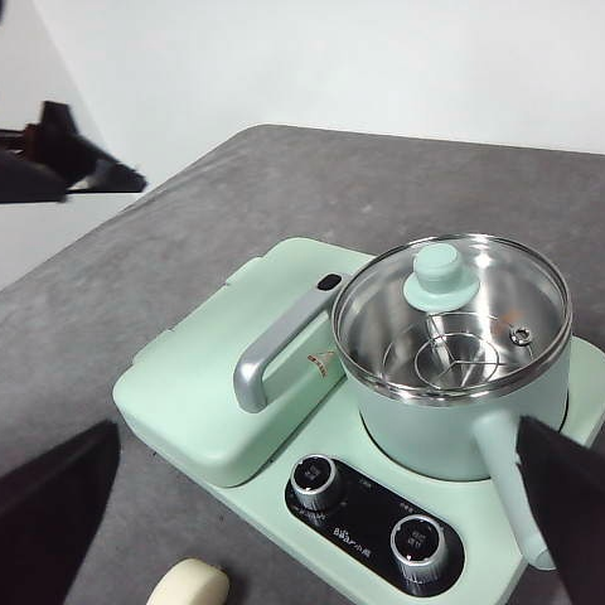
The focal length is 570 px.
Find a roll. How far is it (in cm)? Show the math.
Position in the image: (190, 584)
Edge pixels: (159, 581), (228, 581)
Apparent size = 228 - 159 = 69 px
True size ≈ 4.9 cm
Depth = focal length × true size / apparent size = 570 × 4.9 / 69 = 40.5 cm
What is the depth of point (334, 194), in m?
0.842
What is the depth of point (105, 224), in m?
0.960
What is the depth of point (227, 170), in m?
1.006
